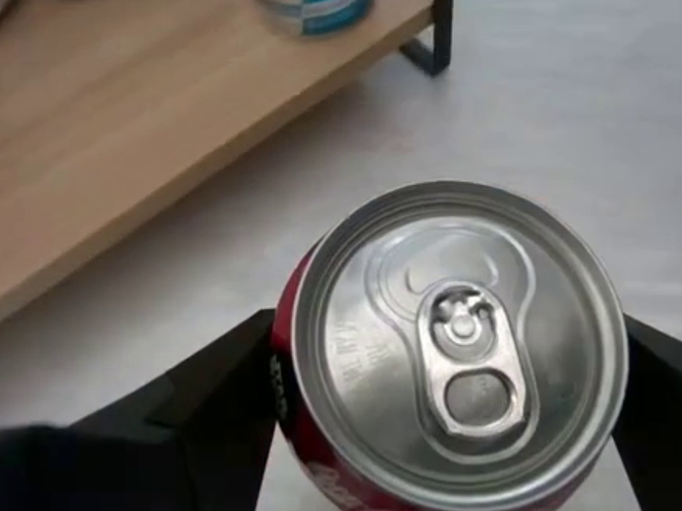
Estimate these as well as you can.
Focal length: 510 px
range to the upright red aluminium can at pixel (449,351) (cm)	7.6
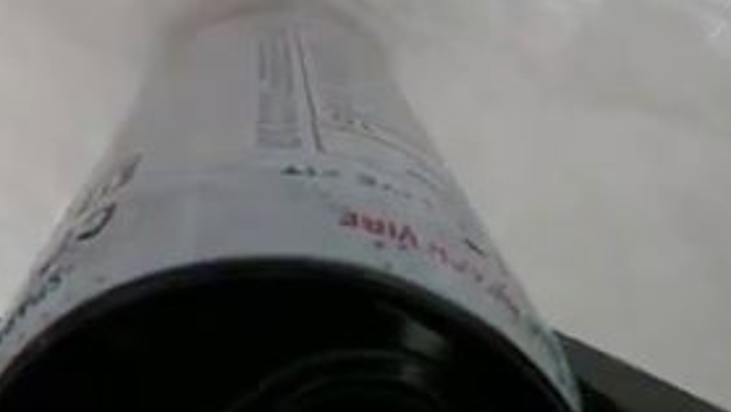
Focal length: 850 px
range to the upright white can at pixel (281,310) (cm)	6.8
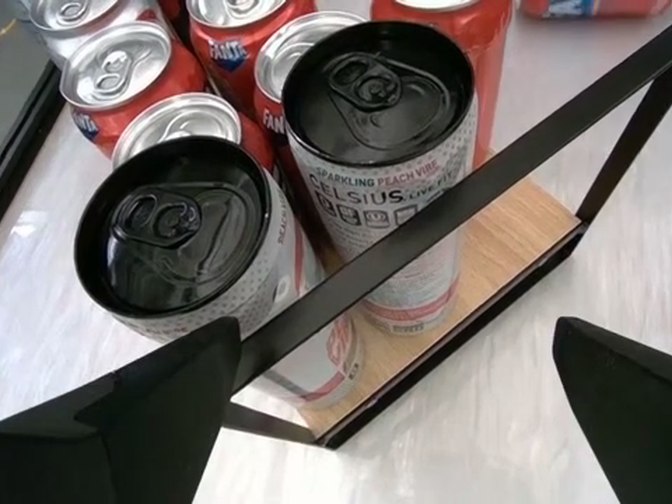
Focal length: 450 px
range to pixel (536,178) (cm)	32.6
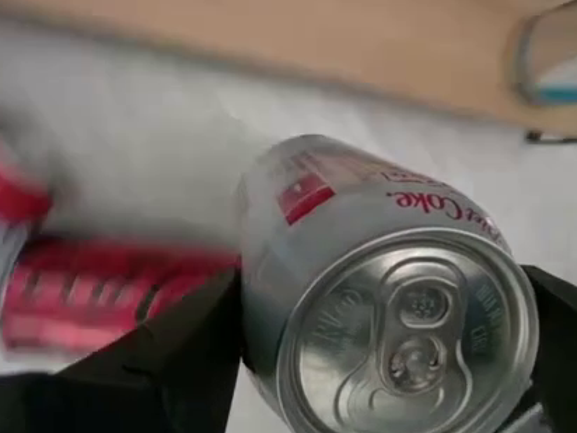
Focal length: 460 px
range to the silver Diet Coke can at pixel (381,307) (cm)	8.2
